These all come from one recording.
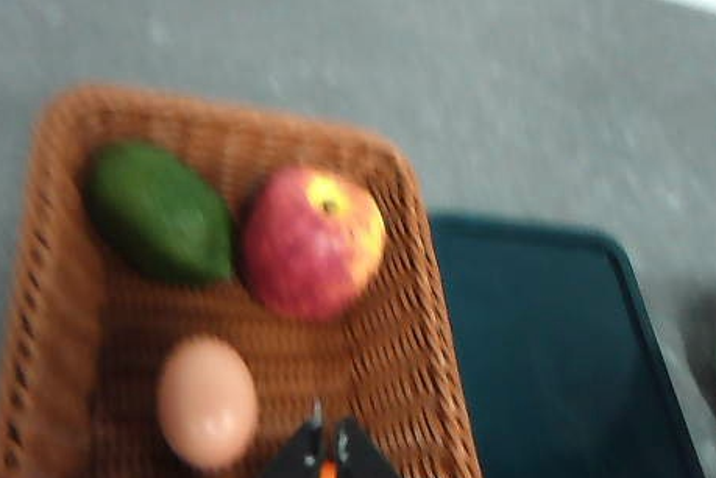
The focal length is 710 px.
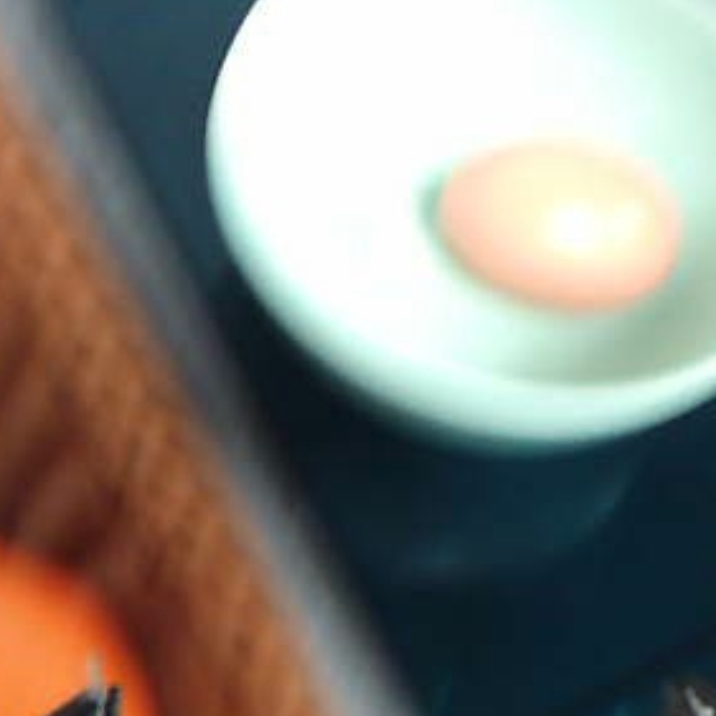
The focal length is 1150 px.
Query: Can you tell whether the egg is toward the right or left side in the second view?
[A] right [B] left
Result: A
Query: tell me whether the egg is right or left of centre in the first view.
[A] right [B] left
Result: B
